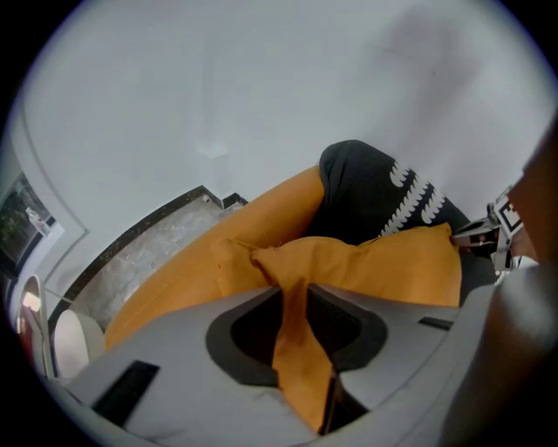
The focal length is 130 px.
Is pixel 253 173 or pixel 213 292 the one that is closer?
pixel 213 292

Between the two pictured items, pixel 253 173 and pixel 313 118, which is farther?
pixel 253 173

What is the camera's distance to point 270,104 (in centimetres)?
39.4

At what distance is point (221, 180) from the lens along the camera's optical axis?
29.38 inches

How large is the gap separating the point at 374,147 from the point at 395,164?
0.275 ft

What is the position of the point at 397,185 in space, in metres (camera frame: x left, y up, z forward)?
(-0.289, 0.088, 0.275)

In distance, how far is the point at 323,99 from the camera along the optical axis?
0.31 metres

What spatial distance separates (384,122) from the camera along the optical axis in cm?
26.0

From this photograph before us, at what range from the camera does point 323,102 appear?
314mm

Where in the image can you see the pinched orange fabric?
[301,367]

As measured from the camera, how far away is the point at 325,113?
33.2 cm

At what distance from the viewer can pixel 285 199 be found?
25.3 centimetres

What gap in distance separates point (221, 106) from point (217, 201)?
55.5 centimetres

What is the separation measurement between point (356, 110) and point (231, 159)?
623 millimetres

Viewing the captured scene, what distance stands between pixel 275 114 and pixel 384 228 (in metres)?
0.53

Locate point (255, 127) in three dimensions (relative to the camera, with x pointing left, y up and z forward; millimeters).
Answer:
(129, 389, 486)

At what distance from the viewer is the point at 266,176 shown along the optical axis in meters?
0.60

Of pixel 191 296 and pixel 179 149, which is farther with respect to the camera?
pixel 179 149
